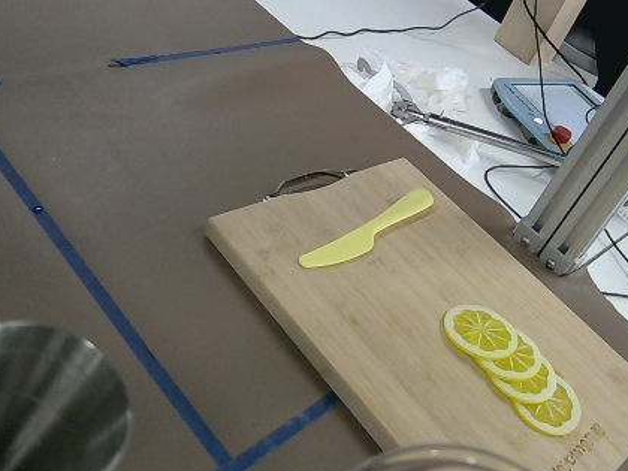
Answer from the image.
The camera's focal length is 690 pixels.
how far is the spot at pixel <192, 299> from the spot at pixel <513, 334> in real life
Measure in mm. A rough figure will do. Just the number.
248
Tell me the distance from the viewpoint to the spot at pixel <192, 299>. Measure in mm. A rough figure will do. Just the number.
513
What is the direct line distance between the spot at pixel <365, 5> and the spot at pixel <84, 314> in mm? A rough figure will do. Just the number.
928
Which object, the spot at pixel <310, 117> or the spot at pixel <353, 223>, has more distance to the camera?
spot at pixel <310, 117>
